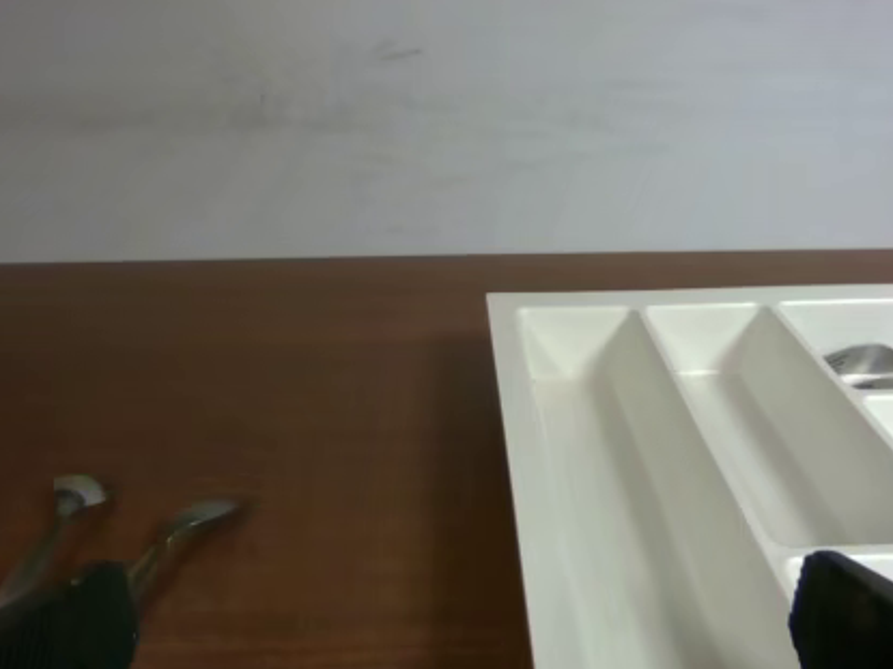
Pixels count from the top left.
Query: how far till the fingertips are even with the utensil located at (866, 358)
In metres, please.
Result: 0.320
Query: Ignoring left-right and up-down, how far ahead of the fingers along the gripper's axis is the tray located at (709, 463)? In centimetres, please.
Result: 18.4
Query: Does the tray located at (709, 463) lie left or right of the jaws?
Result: right
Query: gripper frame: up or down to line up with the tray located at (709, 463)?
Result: down
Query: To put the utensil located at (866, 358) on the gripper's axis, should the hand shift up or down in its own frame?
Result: down
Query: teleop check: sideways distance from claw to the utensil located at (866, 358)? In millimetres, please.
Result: 250 right
